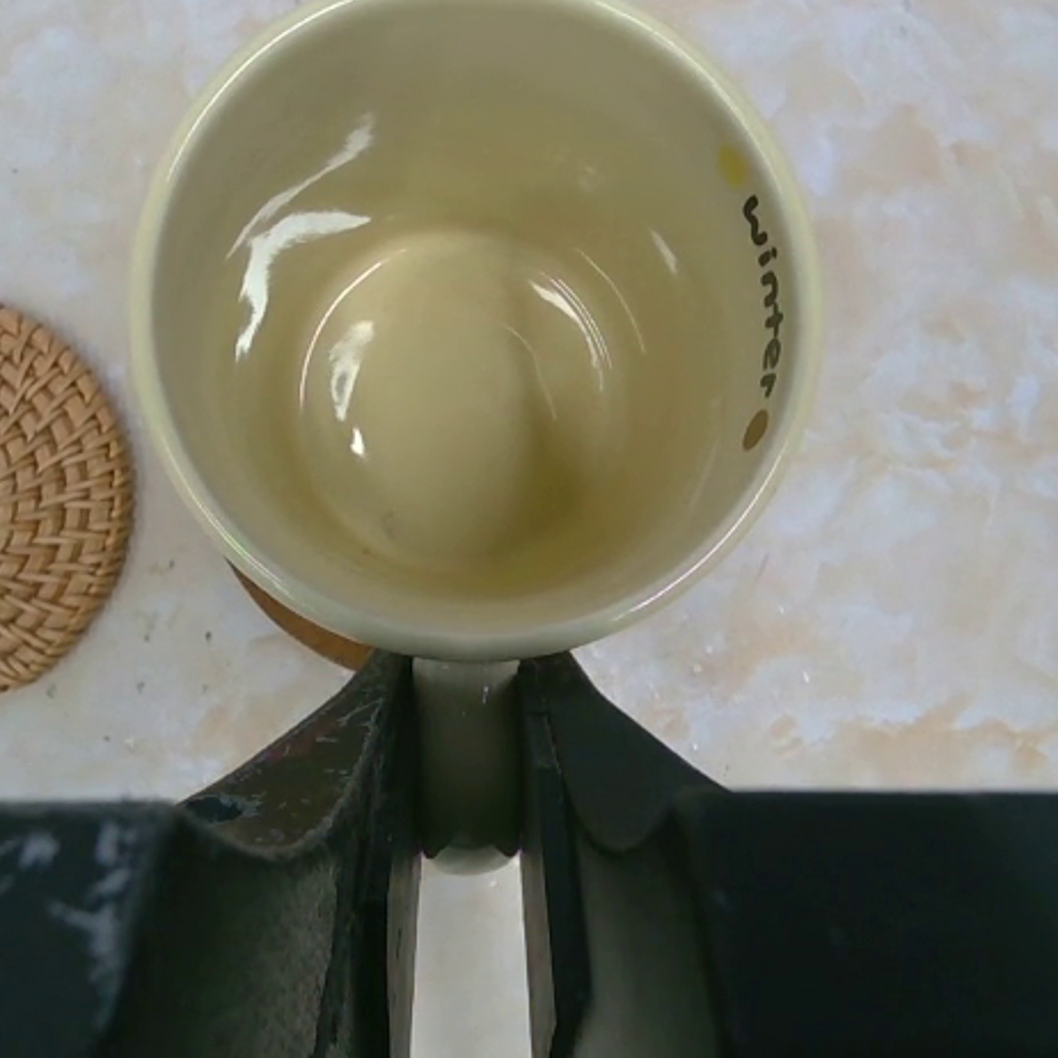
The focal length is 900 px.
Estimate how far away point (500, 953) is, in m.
0.200
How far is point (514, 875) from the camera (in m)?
0.203
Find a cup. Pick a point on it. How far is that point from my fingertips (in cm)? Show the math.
Where the fingertips would meet: pixel (476, 637), depth ≈ 14.9 cm
Cup: pixel (477, 273), depth ≈ 13.7 cm
Forward = object depth − fingertip depth = 13.7 − 14.9 = -1.2 cm
Right of the fingertips ≈ 0.0 cm
Down from the fingertips ≈ -5.7 cm
Total distance = √(forward² + right² + down²) = √((-1.2)² + 0.0² + (-5.7)²) = 5.8 cm
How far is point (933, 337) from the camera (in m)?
0.236
